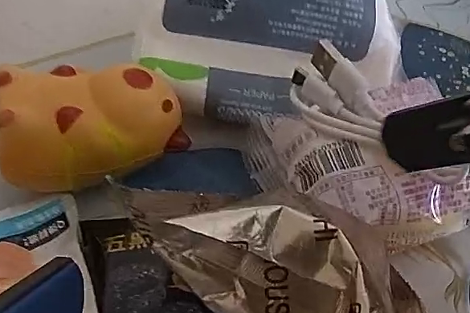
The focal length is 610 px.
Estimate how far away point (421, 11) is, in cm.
36.8
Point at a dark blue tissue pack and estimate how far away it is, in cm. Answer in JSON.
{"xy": [275, 3], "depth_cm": 25.9}
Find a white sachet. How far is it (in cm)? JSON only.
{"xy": [19, 249], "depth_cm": 19.8}
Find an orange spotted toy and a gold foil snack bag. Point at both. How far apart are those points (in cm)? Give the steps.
Orange spotted toy: pixel (81, 124), depth ≈ 20.6 cm
Gold foil snack bag: pixel (275, 275), depth ≈ 13.9 cm
Gap across the image ≈ 7.7 cm
Depth gap = 20.6 − 13.9 = 6.7 cm
Distance = √(gap across the image² + depth gap²) = √(7.7² + 6.7²) = 10.2 cm
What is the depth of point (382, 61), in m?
0.268
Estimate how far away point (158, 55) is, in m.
0.254
